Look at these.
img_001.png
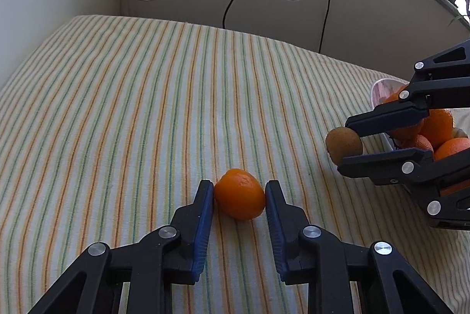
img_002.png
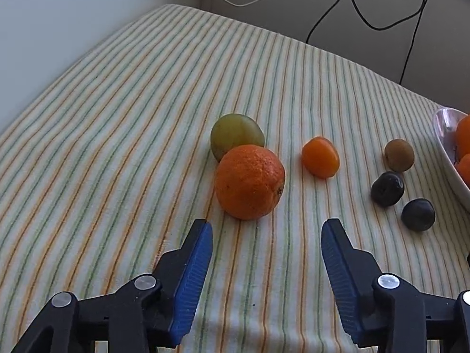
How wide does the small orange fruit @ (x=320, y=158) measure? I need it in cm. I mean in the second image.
about 2.5 cm

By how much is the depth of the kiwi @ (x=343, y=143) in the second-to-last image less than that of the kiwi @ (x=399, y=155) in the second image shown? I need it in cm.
7.6 cm

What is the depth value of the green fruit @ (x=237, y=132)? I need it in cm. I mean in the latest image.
about 16.6 cm

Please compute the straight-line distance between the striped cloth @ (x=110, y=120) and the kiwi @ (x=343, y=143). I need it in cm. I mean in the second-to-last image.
about 15.1 cm

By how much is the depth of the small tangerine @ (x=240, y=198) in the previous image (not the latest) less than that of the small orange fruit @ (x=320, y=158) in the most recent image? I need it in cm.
7.9 cm

